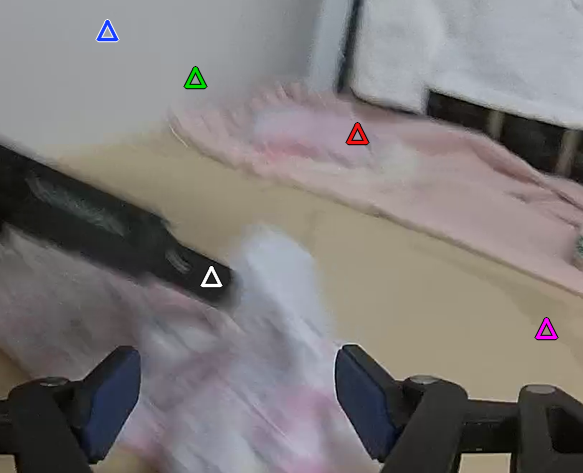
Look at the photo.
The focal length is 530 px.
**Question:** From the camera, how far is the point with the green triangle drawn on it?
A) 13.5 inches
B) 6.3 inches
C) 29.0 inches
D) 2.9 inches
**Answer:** C)

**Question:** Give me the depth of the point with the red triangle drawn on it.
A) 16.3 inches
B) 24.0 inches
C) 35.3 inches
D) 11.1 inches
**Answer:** B)

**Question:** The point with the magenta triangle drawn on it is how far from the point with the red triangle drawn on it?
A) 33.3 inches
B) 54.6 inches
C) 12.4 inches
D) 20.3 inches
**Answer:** C)

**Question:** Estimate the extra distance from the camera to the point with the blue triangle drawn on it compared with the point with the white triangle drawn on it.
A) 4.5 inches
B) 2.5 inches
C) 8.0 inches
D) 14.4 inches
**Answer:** D)

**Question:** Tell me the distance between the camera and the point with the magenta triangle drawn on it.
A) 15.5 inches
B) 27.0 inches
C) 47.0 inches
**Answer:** A)

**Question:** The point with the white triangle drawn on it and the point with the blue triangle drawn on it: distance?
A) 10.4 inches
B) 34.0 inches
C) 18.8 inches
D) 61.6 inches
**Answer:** C)

